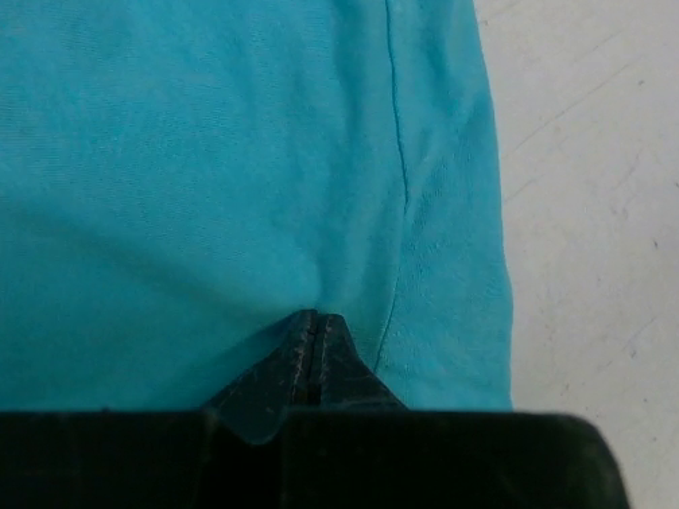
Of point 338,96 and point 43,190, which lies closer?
point 43,190

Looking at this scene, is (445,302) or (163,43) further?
(445,302)

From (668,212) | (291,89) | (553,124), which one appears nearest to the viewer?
(291,89)

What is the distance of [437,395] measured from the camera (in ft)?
0.519

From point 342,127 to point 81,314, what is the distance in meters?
0.084

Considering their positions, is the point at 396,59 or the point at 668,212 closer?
the point at 396,59

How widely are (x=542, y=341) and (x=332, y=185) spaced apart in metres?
0.102

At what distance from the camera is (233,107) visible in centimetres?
13.8

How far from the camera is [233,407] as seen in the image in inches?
3.22

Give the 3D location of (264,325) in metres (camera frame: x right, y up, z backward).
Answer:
(-0.019, -0.018, -0.137)

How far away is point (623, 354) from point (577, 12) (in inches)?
5.39

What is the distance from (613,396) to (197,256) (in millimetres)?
173

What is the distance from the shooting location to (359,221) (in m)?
0.149

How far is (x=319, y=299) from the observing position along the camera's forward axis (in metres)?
0.144

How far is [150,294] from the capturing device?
126 millimetres

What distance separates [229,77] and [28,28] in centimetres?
4.6

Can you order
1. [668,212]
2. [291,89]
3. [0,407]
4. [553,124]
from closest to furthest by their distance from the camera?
1. [0,407]
2. [291,89]
3. [553,124]
4. [668,212]

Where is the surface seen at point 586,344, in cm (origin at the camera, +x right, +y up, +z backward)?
(9.5, -3.5, -20.2)

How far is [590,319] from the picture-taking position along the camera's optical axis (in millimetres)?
204

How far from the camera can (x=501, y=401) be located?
0.169 metres

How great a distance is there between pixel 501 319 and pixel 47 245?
12.9 cm

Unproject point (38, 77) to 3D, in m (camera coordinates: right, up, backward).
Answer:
(-0.068, 0.040, -0.119)

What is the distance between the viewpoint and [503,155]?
0.187 meters
